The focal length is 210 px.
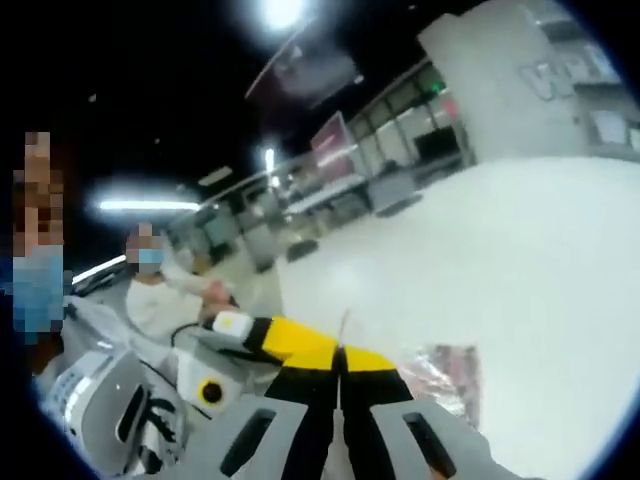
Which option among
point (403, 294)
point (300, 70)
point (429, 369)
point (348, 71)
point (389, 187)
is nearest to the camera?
point (429, 369)

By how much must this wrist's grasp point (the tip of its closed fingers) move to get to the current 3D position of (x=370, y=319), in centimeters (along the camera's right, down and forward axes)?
(3.2, 2.8, 11.3)

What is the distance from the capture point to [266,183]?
4115 mm

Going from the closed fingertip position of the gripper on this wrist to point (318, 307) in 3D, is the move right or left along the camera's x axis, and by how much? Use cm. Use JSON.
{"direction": "left", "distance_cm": 3.5}

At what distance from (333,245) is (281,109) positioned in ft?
2.058

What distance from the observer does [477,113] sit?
174.6cm

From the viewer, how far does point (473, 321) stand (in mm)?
165

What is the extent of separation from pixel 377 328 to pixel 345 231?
47.4 centimetres

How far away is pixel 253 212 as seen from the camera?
4125mm

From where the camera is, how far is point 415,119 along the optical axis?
3.241m

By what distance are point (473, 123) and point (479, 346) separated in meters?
2.868

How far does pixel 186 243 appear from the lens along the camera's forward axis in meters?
3.887

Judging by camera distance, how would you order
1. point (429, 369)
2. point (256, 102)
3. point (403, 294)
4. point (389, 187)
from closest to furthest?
1. point (429, 369)
2. point (403, 294)
3. point (256, 102)
4. point (389, 187)

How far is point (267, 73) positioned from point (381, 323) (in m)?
0.988

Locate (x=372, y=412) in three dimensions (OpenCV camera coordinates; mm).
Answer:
(13, 54, 54)

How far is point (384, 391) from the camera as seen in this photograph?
0.067 meters

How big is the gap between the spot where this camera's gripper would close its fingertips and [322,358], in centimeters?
4.0

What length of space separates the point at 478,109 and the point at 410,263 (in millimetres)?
2729

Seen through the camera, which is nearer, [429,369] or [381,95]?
[429,369]

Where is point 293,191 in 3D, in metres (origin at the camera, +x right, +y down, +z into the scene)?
(-0.879, -1.240, 4.409)

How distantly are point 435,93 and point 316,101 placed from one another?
11.189 ft

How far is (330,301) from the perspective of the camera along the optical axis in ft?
1.031

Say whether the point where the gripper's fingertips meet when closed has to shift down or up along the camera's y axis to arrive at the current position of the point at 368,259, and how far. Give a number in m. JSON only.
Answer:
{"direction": "up", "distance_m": 0.035}

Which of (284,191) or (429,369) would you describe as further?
(284,191)

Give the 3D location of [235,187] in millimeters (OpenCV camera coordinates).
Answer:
(-2089, -1303, 4020)

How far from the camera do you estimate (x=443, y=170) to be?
221.6 cm

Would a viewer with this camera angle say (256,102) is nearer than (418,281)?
No
